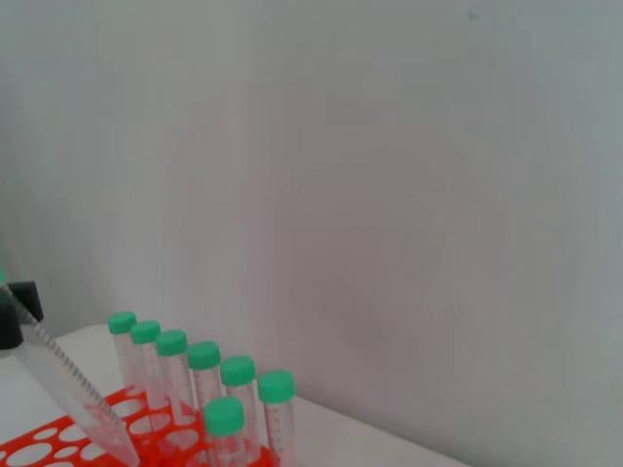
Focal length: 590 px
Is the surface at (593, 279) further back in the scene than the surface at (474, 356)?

no

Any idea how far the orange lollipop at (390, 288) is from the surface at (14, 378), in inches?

not in view

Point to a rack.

(48, 445)

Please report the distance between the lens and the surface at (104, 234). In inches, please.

28.7

